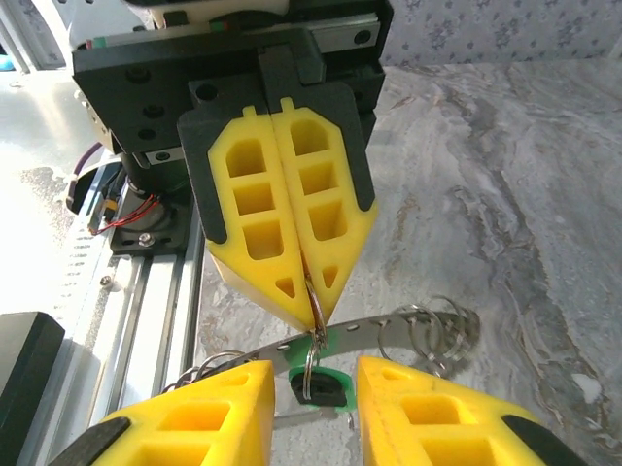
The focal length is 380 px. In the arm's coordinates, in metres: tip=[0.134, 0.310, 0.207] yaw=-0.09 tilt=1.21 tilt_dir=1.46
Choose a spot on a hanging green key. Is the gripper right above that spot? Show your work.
Hanging green key: pixel (326, 391)
Where the gripper would land: (313, 412)
Error right in the image ≈ 0.005 m
Error up in the image ≈ 0.005 m
Image right, in the arm's axes = (cos(yaw), sin(yaw)) = (cos(-0.09), sin(-0.09)) = (0.996, -0.090)
Image up, in the arm's axes = (-sin(yaw), cos(yaw)) = (0.090, 0.996)
Move = error right * image right + error up * image up = 0.005 * (0.996, -0.090) + 0.005 * (0.090, 0.996) = (0.005, 0.005) m
New position = tip + move = (0.134, 0.310) + (0.005, 0.005) = (0.139, 0.315) m
Length of the move = sqrt(0.005^2 + 0.005^2) = 0.007 m
Lined up (within 0.02 m)? 0.007 < 0.02, so yes
